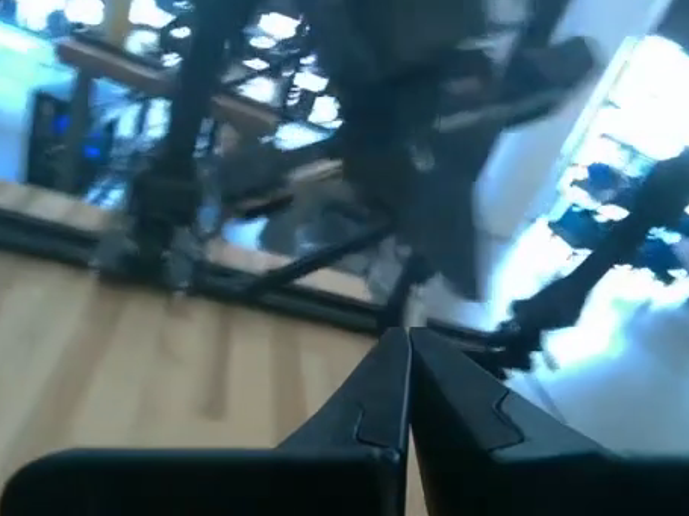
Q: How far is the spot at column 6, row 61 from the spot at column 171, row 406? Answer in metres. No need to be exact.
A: The vector from the spot at column 6, row 61 to the spot at column 171, row 406 has a length of 4.22 metres.
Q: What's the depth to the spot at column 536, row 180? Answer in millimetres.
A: The depth of the spot at column 536, row 180 is 4471 millimetres.
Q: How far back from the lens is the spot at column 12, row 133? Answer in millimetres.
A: The depth of the spot at column 12, row 133 is 2687 millimetres.
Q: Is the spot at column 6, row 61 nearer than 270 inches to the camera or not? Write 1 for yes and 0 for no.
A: 1
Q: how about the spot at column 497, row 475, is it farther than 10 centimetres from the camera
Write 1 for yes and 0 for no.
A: 0
